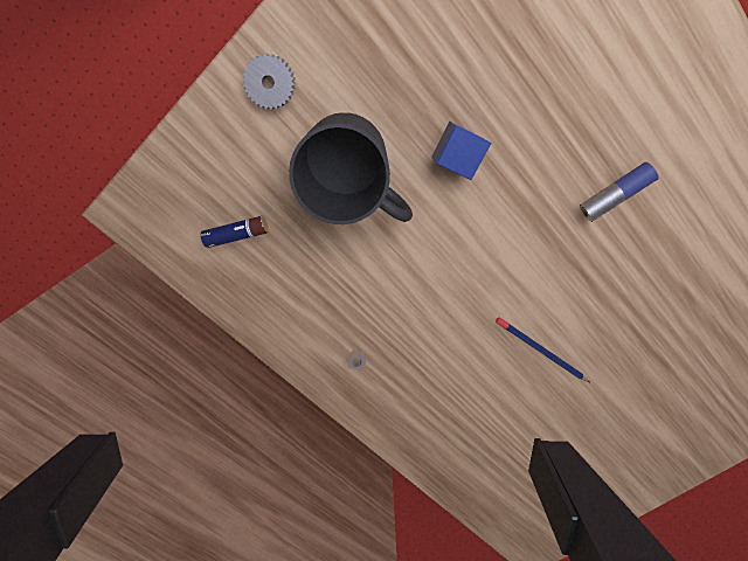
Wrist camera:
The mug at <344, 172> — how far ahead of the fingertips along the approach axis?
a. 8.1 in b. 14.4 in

b

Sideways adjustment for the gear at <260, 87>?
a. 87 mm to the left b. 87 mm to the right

a

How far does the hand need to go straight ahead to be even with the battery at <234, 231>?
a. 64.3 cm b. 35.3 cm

b

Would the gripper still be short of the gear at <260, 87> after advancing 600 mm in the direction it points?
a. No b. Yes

a

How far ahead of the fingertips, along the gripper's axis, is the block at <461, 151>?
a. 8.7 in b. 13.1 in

b

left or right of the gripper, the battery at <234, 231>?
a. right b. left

b

